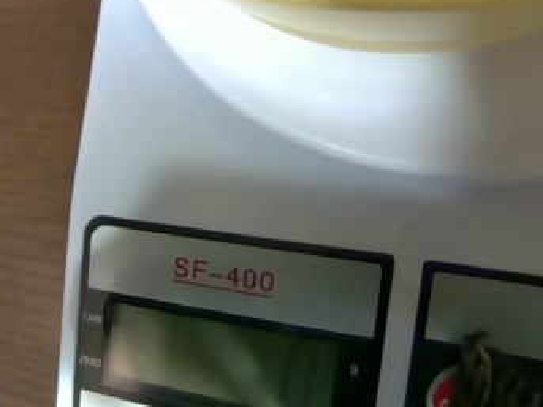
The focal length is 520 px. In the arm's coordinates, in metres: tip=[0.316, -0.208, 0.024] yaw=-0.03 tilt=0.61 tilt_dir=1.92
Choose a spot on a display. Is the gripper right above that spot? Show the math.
Display: pixel (216, 353)
Spot straight below the gripper: (234, 363)
Error right in the image ≈ -0.004 m
Error up in the image ≈ 0.002 m
Image right, in the arm's axes = (cos(yaw), sin(yaw)) = (cos(-0.03), sin(-0.03)) = (1.000, -0.030)
Image up, in the arm's axes = (-sin(yaw), cos(yaw)) = (0.030, 1.000)
Move = error right * image right + error up * image up = -0.004 * (1.000, -0.030) + 0.002 * (0.030, 1.000) = (-0.004, 0.002) m
Goal = tip + move = (0.316, -0.208) + (-0.004, 0.002) = (0.312, -0.206) m
Distance to move = sqrt((-0.004)^2 + 0.002^2) = 0.004 m
Lined up (within 0.02 m)? 0.004 < 0.02, so yes
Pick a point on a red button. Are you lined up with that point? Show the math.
Red button: pixel (440, 398)
Spot straight below the gripper: (234, 363)
Error right in the image ≈ 0.041 m
Error up in the image ≈ -0.004 m
Image right, in the arm's axes = (cos(yaw), sin(yaw)) = (cos(-0.03), sin(-0.03)) = (1.000, -0.030)
Image up, in the arm's axes = (-sin(yaw), cos(yaw)) = (0.030, 1.000)
Move = error right * image right + error up * image up = 0.041 * (1.000, -0.030) + (-0.004) * (0.030, 1.000) = (0.041, -0.005) m
Goal = tip + move = (0.316, -0.208) + (0.041, -0.005) = (0.357, -0.213) m
Distance to move = sqrt(0.041^2 + (-0.005)^2) = 0.041 m
Lined up (within 0.02 m)? 0.041 >= 0.02, so no
